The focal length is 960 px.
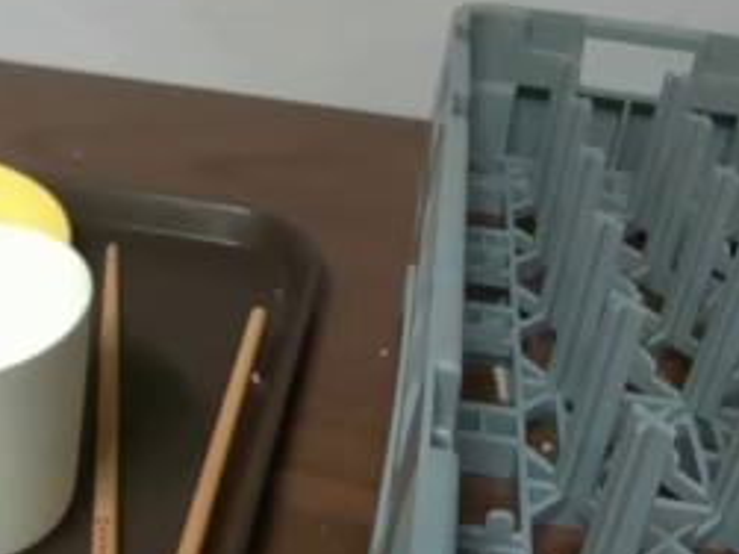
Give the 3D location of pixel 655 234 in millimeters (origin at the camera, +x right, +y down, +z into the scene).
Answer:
(135, -21, 455)

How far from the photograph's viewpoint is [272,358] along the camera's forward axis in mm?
391

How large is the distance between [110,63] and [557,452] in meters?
0.42

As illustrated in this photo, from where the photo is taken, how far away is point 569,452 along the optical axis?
31.5 centimetres

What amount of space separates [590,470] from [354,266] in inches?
7.01

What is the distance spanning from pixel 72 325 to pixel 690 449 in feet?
0.73

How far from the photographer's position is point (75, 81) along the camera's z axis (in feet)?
2.01

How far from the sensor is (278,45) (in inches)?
23.84

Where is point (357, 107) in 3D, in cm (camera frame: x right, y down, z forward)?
(-0.8, -11.1, 62.2)

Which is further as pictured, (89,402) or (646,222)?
(646,222)

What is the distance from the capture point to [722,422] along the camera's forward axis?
1.192 ft

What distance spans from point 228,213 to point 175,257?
36 mm

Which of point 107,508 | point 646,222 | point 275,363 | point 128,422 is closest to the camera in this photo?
point 107,508

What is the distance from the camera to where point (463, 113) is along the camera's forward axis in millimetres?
394

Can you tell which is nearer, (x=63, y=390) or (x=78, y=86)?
(x=63, y=390)

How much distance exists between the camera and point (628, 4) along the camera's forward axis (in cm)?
57.1

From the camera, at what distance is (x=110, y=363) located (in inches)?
14.59

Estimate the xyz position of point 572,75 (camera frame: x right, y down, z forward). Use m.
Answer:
(0.107, -0.107, 0.505)

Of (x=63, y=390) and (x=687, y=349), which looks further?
(x=687, y=349)

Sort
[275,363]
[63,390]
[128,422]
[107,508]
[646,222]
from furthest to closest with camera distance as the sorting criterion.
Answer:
[646,222] > [275,363] > [128,422] > [107,508] > [63,390]

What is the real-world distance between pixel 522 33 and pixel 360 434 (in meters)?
0.25

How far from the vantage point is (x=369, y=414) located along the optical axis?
0.37 m
